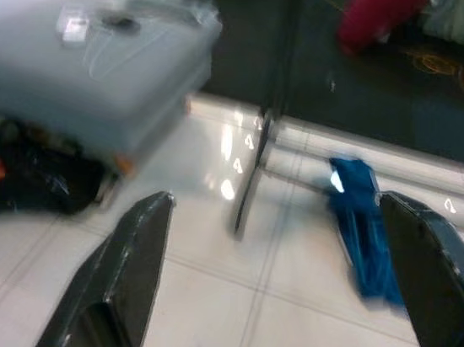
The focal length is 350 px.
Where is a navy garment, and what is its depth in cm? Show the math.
Pixel: (352, 198)
Endpoints: (343, 159), (376, 296)
Apparent span = √((376 - 343)² + (296 - 159)²) = 141 px
Actual span ≈ 35.6 cm
Depth = focal length · actual span / apparent span = 350 · 35.6 / 141 = 88.4 cm
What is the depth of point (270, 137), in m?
1.022
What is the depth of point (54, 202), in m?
0.876
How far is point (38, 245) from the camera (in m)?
0.863
